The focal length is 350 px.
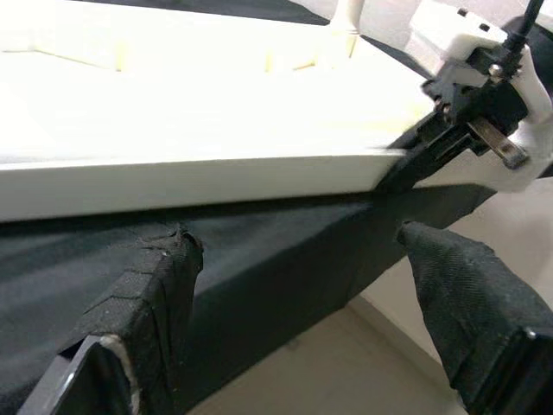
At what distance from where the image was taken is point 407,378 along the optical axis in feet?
2.74

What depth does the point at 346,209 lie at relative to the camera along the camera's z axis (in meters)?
0.24

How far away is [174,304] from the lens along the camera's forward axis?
0.08 metres

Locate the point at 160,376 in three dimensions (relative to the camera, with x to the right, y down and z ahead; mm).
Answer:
(-25, 35, 73)

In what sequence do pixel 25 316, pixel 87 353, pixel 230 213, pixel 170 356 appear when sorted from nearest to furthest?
pixel 87 353, pixel 170 356, pixel 25 316, pixel 230 213

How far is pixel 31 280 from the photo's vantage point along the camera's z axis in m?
0.16

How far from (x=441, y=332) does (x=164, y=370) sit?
0.06 meters

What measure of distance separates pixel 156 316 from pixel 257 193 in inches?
6.12

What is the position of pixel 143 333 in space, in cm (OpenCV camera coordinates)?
(-2.5, 2.3, 6.5)

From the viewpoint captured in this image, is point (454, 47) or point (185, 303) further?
point (454, 47)

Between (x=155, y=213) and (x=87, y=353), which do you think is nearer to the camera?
(x=87, y=353)

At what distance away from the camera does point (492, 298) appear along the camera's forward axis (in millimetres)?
66

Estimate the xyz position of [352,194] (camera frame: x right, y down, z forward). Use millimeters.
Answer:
(52, -9, 254)

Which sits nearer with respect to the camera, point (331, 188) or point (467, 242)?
point (467, 242)

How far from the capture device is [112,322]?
61 millimetres

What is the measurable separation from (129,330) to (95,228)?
13.9 cm

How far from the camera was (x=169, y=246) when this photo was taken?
84 millimetres

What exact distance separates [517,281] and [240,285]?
0.14 m

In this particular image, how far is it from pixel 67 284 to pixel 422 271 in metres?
0.15

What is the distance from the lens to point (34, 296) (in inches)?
5.98

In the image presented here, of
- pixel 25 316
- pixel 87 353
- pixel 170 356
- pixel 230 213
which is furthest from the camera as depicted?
pixel 230 213

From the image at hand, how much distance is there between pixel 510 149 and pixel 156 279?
20.7cm

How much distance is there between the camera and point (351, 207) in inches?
9.66
